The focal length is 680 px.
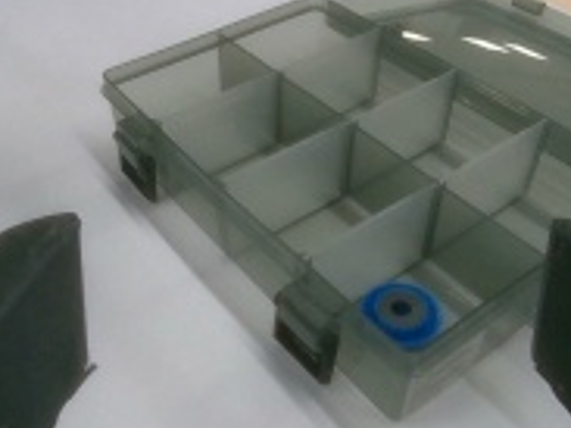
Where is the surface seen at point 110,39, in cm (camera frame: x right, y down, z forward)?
(-10.7, -10.7, 40.7)

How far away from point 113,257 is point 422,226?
0.124 meters

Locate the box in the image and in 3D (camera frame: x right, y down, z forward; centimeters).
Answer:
(400, 164), at (4.4, -1.9, 26.2)

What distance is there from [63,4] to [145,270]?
252 mm

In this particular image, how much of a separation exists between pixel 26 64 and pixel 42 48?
18 millimetres

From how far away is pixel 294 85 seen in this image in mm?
296

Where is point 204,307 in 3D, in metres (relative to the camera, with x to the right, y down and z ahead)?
(-0.031, 0.036, 0.257)

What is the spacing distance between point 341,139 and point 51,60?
8.05 inches

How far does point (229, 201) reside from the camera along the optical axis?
0.242 meters

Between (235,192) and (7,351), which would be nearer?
(7,351)

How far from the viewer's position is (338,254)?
0.758 feet

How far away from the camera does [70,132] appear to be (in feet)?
1.110

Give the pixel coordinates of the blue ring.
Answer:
(400, 307)

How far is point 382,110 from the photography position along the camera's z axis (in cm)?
28.5

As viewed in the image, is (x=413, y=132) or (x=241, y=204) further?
(x=413, y=132)

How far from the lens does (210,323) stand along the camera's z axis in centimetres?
25.2

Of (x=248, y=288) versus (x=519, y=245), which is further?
(x=248, y=288)

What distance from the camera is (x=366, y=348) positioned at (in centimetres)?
20.4

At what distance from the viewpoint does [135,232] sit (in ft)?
0.938
